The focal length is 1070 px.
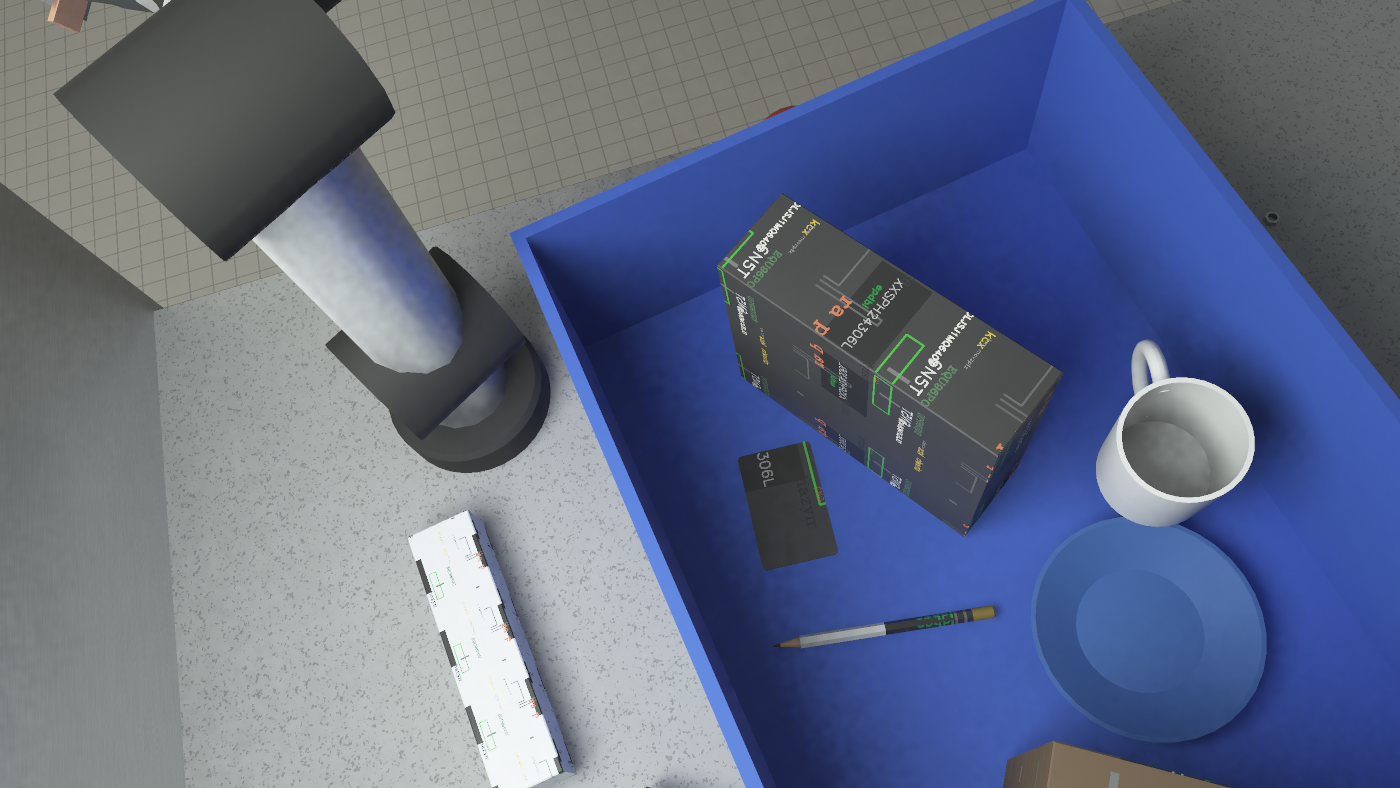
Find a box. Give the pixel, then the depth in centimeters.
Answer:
(490,656), 71.0 centimeters

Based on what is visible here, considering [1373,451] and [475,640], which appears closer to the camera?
[1373,451]

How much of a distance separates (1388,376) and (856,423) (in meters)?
0.382

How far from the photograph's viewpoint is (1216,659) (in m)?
0.679

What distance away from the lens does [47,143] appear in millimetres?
1992

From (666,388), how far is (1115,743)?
0.388 meters

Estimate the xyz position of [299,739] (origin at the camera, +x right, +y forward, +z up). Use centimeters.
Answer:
(-27.9, 74.3, -24.0)

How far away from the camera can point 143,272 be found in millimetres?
1855

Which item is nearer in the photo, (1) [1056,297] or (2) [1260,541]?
(2) [1260,541]

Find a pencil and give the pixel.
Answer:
(891,627)

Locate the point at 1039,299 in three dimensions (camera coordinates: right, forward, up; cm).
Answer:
(25.3, 79.6, 7.0)

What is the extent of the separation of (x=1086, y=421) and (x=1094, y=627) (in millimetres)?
146

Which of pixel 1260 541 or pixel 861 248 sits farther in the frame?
pixel 1260 541

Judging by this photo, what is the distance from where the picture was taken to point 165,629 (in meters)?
0.772

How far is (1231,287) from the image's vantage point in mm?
657

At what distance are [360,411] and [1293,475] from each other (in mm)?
663

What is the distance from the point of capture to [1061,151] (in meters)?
0.792

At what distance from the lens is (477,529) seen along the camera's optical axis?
2.475ft

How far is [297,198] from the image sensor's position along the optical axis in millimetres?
466
